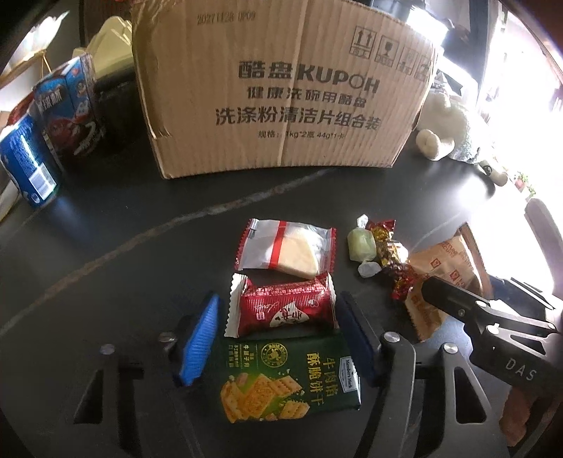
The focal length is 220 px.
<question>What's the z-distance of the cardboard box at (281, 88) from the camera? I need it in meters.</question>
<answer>Close to 0.118 m.</answer>
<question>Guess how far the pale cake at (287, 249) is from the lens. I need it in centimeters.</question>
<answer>Around 13.5 cm.</answer>
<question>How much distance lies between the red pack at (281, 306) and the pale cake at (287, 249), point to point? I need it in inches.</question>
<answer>Looks like 1.6 in.</answer>
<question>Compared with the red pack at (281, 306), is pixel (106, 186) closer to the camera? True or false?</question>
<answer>false</answer>
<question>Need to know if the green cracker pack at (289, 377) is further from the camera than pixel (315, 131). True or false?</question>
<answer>false</answer>
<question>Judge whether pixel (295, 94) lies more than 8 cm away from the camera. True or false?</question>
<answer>true</answer>
